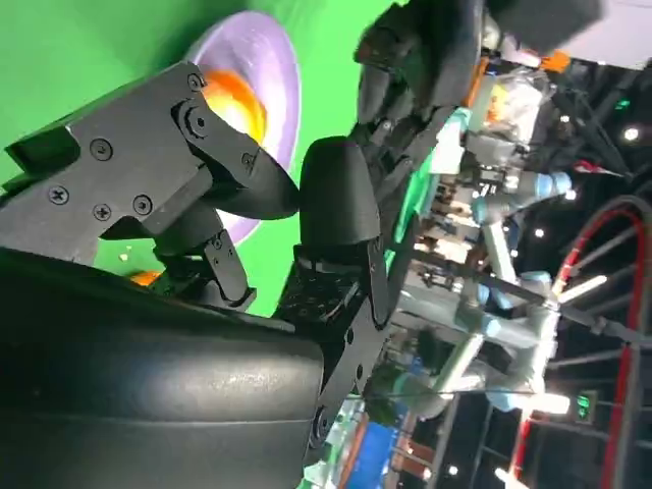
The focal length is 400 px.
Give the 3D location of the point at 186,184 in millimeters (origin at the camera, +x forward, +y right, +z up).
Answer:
(88, -31, 14)

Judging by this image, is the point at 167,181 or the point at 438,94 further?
the point at 438,94

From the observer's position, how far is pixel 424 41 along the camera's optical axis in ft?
0.614

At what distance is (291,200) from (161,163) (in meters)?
0.044

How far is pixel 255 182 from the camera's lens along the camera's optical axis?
10.6 cm

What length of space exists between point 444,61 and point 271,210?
0.118 metres

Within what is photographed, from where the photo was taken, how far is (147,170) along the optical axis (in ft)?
0.254

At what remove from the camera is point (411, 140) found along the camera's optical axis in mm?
196

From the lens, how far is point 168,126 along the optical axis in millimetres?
81

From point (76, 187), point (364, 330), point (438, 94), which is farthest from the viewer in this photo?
point (438, 94)

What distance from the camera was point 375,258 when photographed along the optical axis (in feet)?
0.318

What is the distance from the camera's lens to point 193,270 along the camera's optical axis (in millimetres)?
114

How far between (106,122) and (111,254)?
0.187 metres

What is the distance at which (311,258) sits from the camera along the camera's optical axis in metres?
0.102

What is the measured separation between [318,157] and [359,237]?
24mm

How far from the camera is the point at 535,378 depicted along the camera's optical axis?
3.439 ft

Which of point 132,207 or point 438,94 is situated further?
point 438,94

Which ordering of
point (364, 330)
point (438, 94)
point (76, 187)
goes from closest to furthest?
point (76, 187), point (364, 330), point (438, 94)

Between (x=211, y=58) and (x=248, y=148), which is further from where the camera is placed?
(x=211, y=58)

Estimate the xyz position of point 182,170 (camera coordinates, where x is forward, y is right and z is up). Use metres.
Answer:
(0.085, -0.031, 0.017)

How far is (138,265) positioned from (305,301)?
204 millimetres

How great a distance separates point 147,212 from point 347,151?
0.050 metres

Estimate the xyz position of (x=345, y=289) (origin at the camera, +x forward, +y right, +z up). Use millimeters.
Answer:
(92, 5, -10)
